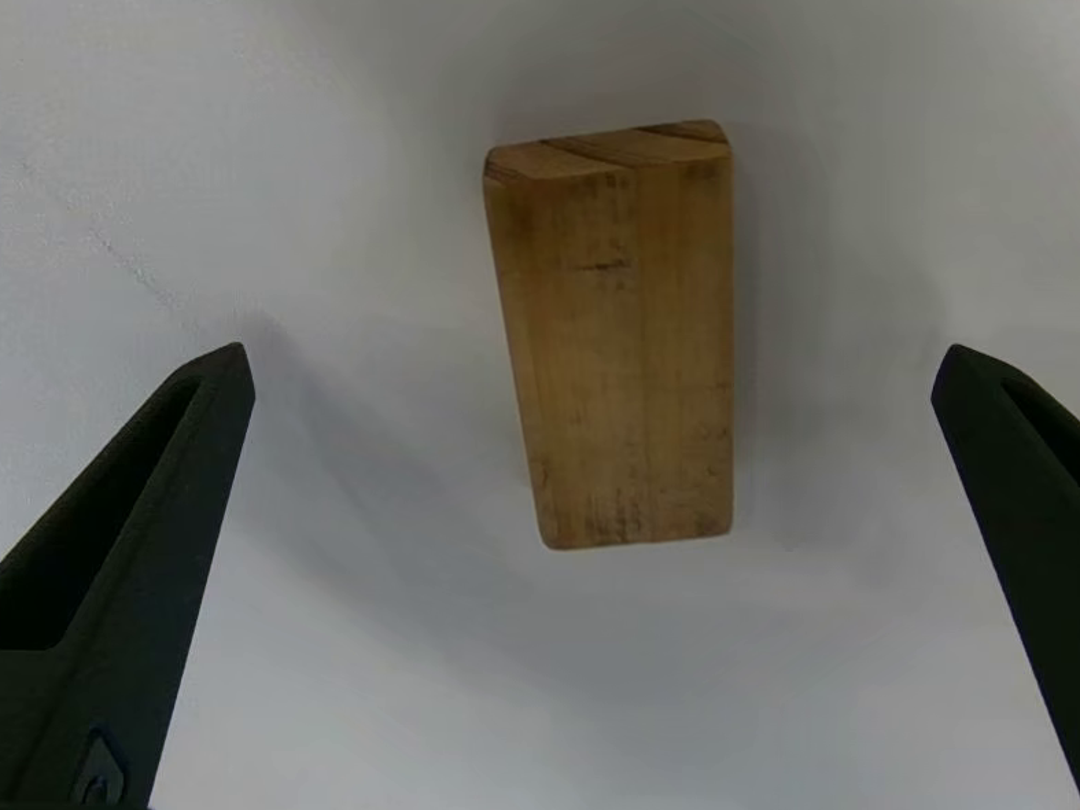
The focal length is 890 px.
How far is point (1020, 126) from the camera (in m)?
0.120
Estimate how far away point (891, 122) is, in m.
0.120
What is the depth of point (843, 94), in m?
0.117
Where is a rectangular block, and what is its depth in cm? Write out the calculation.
Location: (619, 327)
Edges: (509, 352), (734, 325)
Span in pixels = √((734 − 509)² + (352 − 325)²) = 227 px
Real span ≈ 2.9 cm
Distance = focal length × real span ÷ span in pixels = 890 × 2.9 ÷ 227 = 11.4 cm
